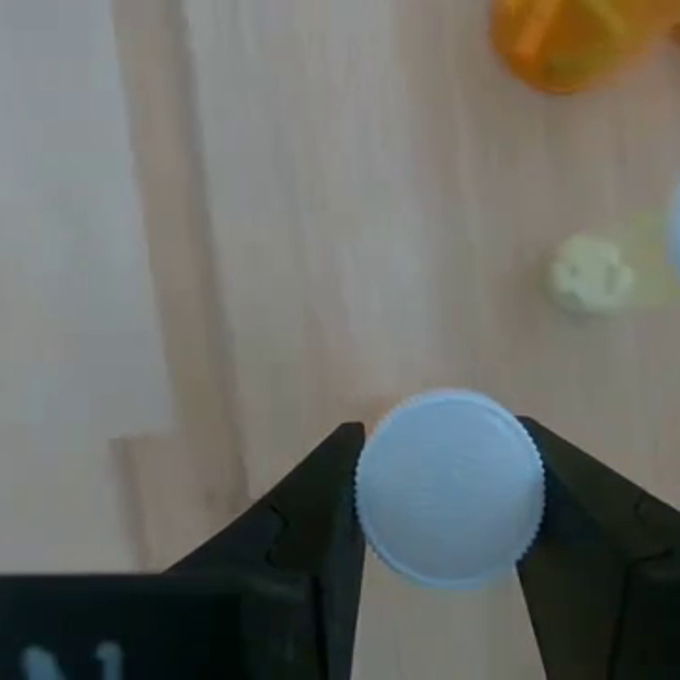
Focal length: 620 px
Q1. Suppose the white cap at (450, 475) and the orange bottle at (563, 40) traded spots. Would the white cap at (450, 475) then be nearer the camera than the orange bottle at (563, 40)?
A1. no

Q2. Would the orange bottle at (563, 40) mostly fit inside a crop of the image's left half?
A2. no

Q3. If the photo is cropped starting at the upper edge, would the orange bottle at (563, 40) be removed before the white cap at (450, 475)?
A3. yes

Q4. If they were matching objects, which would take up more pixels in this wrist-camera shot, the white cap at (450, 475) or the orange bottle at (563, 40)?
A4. the white cap

